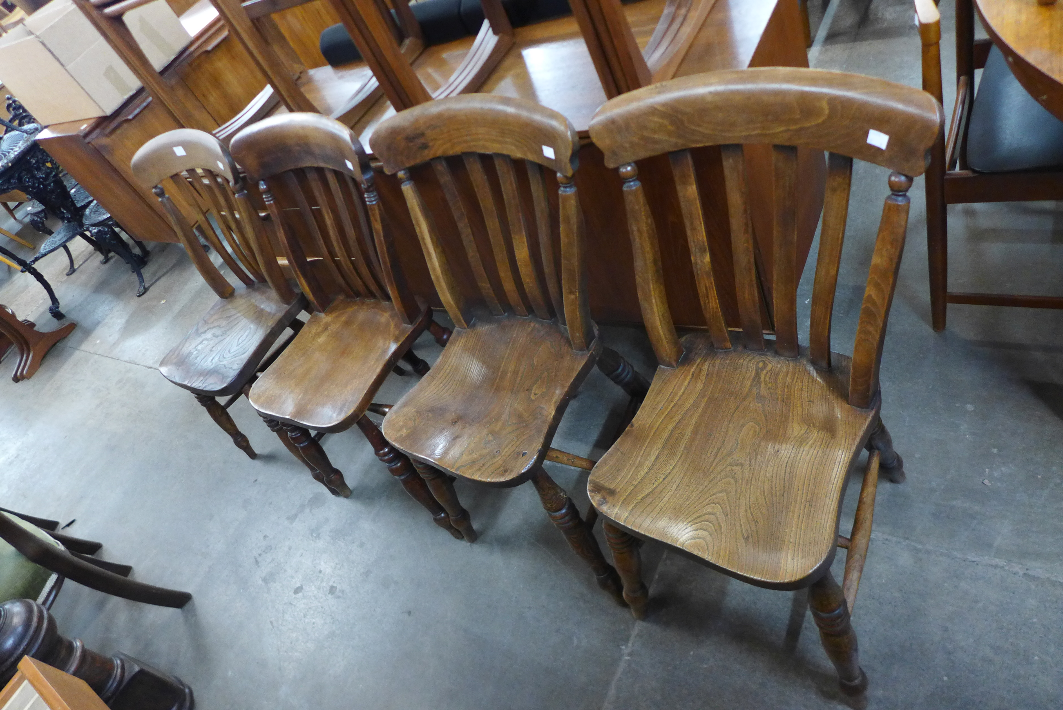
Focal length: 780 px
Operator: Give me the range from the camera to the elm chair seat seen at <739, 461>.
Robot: 0.998 m.
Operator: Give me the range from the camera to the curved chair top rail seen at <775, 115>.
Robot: 0.861 m.
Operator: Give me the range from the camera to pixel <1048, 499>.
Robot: 1.168 m.
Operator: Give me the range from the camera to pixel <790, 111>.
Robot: 0.849 m.
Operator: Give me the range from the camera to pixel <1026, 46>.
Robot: 0.901 m.
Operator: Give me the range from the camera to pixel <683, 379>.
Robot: 1.115 m.
